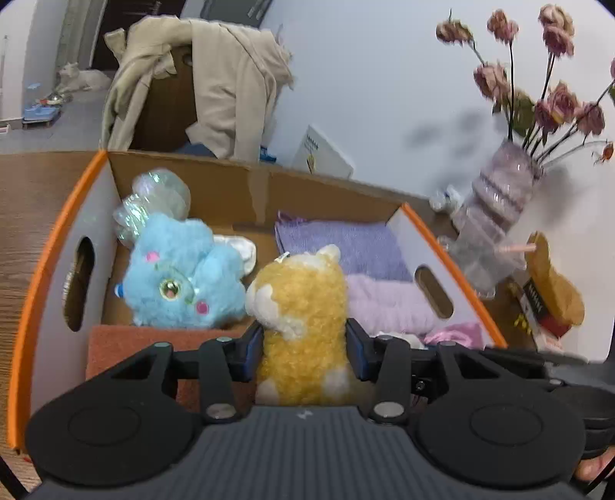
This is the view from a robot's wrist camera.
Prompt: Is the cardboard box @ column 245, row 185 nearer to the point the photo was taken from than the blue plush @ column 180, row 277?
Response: No.

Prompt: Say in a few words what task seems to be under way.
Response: picking up or placing items in a box

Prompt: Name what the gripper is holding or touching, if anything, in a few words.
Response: a yellow and white plush toy

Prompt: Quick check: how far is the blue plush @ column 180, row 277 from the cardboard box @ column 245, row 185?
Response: Roughly 120 mm.

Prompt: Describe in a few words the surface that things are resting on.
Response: a brown wooden tabletop

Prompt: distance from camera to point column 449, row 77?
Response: Roughly 655 mm.

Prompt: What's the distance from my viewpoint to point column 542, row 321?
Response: Roughly 382 mm.

